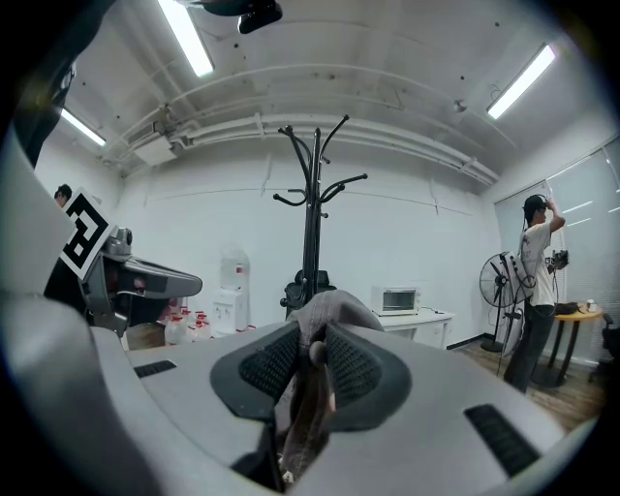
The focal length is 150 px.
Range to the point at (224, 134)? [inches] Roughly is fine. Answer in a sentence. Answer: The camera sees the point at (224, 134) at a depth of 60 inches.
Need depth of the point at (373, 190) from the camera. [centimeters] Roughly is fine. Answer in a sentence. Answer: The distance between the lens and the point at (373, 190) is 190 centimeters.
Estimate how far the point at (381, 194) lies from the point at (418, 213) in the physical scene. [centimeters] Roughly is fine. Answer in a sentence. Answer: The distance of the point at (418, 213) from the point at (381, 194) is about 63 centimeters.
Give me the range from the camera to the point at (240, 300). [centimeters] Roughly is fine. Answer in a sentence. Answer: The camera is separated from the point at (240, 300) by 152 centimeters.
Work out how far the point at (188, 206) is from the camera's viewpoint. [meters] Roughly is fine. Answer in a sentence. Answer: The distance between the lens and the point at (188, 206) is 1.86 meters.
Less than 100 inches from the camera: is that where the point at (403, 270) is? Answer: Yes.
